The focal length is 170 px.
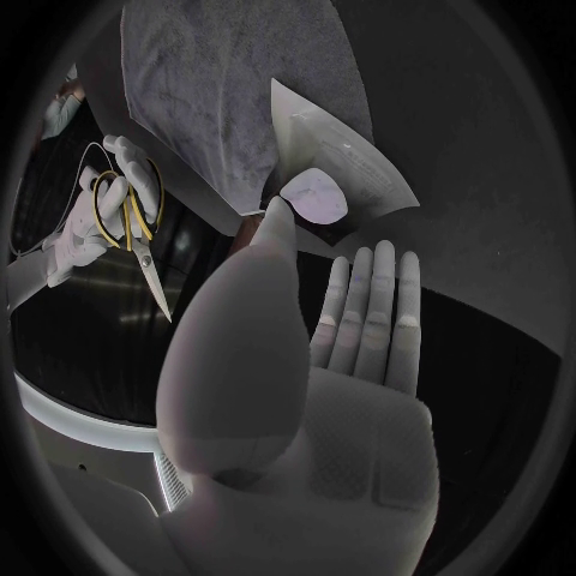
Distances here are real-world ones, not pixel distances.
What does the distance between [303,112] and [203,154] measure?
0.601ft

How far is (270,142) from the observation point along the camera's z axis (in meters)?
0.13

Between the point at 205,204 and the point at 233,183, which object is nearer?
the point at 233,183

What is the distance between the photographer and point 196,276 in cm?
116.4

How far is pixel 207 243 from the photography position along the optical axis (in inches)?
45.00

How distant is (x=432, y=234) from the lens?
12.3 cm

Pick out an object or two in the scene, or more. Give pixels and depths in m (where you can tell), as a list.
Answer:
- packet (327, 162): 0.125 m
- scissors (133, 229)

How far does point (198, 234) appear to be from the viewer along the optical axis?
3.472 ft

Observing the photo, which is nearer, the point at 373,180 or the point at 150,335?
the point at 373,180

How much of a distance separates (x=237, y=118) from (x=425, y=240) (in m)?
0.22

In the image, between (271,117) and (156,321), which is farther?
(156,321)

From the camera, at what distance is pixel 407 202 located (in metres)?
0.11

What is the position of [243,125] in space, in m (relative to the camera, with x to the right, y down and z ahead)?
(-0.047, -0.131, 0.126)

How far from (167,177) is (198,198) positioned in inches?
4.67

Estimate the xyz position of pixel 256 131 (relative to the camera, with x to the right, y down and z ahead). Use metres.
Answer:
(-0.033, -0.124, 0.128)

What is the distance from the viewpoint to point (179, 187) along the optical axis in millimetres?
394

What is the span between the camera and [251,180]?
21.2 centimetres

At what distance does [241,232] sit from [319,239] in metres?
0.16
